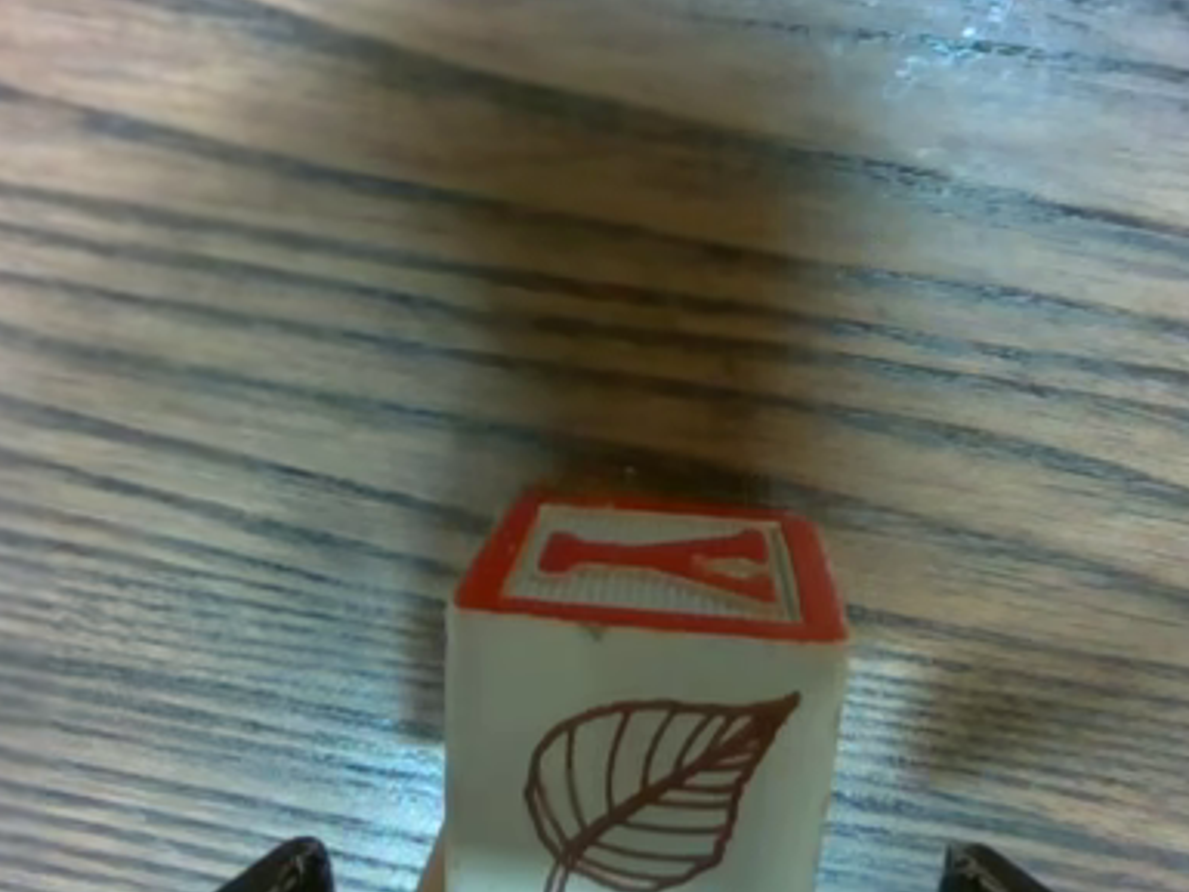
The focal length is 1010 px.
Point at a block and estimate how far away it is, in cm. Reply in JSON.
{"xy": [643, 615], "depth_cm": 7.3}
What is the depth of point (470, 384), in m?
0.10
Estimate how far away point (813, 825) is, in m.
0.08
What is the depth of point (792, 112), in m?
0.09
